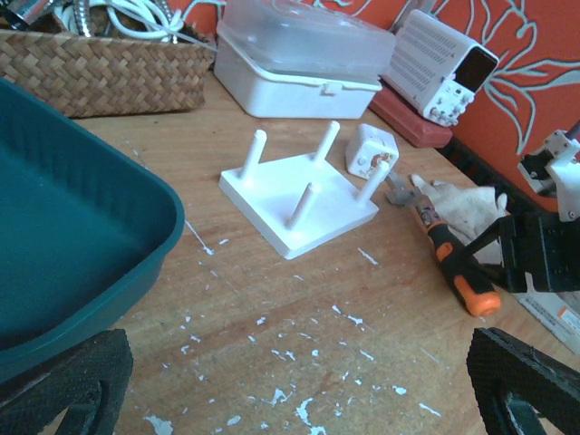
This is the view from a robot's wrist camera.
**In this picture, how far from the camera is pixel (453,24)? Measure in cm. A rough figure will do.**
73 cm

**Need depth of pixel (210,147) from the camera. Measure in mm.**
426 mm

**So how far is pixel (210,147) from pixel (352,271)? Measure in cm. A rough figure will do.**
22 cm

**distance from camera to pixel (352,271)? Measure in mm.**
360 mm

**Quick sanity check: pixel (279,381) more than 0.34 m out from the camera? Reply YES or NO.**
NO

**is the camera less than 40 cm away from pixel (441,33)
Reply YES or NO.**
NO

